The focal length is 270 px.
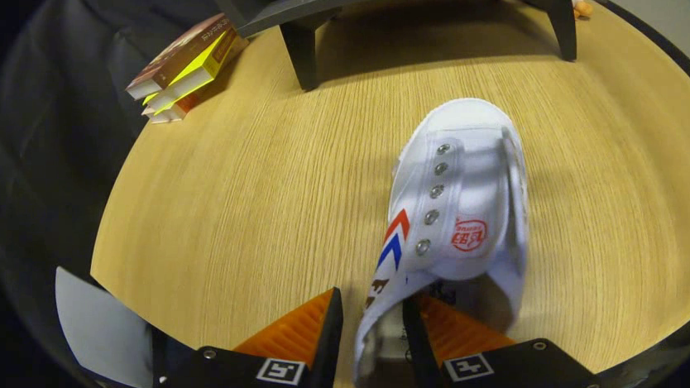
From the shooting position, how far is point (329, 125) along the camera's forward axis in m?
0.264

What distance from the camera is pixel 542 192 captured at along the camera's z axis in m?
0.156

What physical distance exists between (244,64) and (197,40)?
0.396 feet

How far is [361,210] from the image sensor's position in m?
0.207

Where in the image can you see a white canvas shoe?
(458, 205)

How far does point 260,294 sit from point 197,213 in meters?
0.146

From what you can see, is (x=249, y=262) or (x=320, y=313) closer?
(x=320, y=313)

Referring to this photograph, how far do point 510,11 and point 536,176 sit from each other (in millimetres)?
335

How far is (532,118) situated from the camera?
7.16 inches

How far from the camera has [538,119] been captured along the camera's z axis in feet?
0.588

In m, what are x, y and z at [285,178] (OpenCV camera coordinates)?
(-0.056, -0.017, 0.253)

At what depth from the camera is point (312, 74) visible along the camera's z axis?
29.5cm

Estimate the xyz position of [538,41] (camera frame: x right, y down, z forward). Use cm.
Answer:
(23.1, -21.3, 21.4)

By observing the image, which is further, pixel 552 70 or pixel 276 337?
pixel 552 70

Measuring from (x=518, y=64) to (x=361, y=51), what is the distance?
7.83 inches

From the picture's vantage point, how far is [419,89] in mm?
242

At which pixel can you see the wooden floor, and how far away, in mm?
(230,205), 268 mm

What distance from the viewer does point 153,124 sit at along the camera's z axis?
515 millimetres

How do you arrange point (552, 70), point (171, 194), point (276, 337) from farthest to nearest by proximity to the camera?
point (171, 194) → point (552, 70) → point (276, 337)
